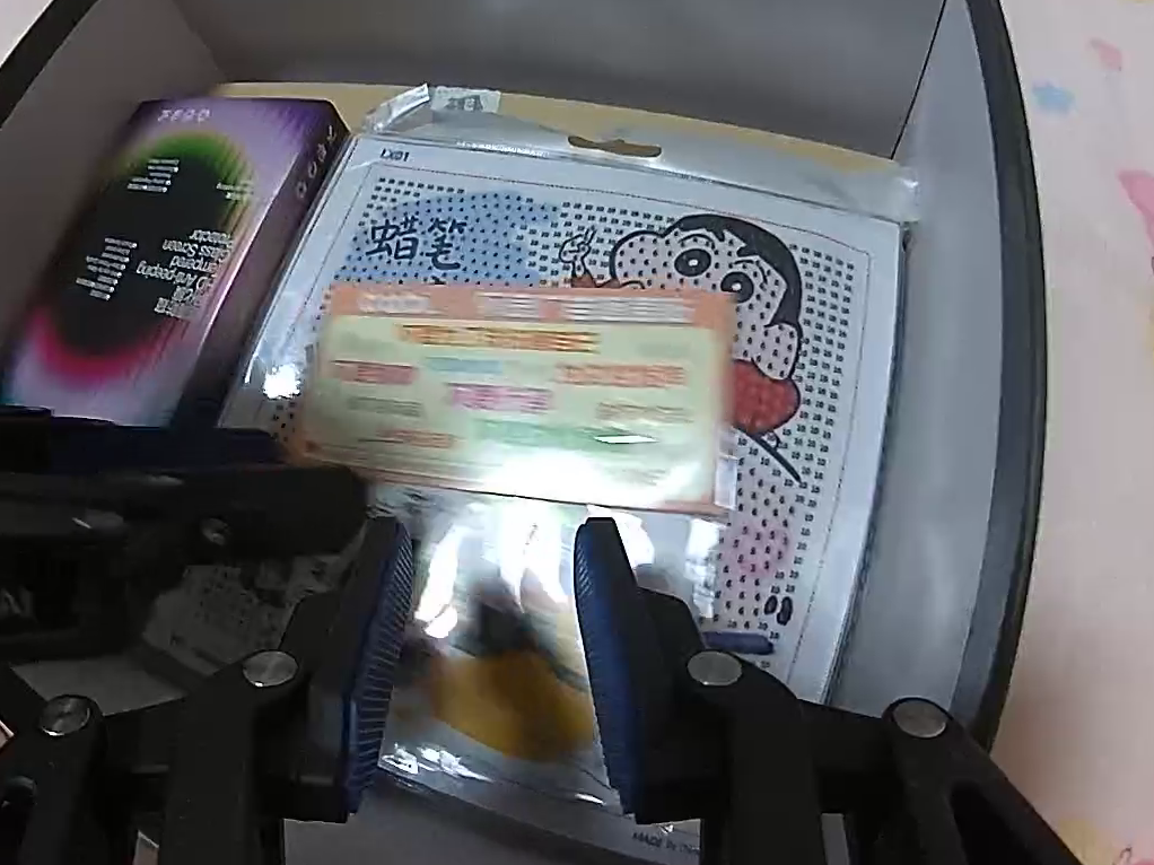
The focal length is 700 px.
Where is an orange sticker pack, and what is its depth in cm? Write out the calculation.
Position in the image: (521, 392)
Endpoints: (507, 496), (524, 288)
Apparent span = √((524 − 507)² + (496 − 288)²) = 209 px
Physical span ≈ 5.2 cm
Distance = focal length × physical span ÷ apparent span = 700 × 5.2 ÷ 209 = 17.4 cm
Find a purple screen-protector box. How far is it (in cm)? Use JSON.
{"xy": [165, 262], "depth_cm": 20.5}
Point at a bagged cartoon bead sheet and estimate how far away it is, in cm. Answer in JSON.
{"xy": [730, 262], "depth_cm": 16.3}
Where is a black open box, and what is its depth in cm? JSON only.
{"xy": [1000, 285], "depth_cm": 9.8}
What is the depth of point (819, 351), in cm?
15.0
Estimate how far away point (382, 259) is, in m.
0.191
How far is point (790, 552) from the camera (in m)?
0.135
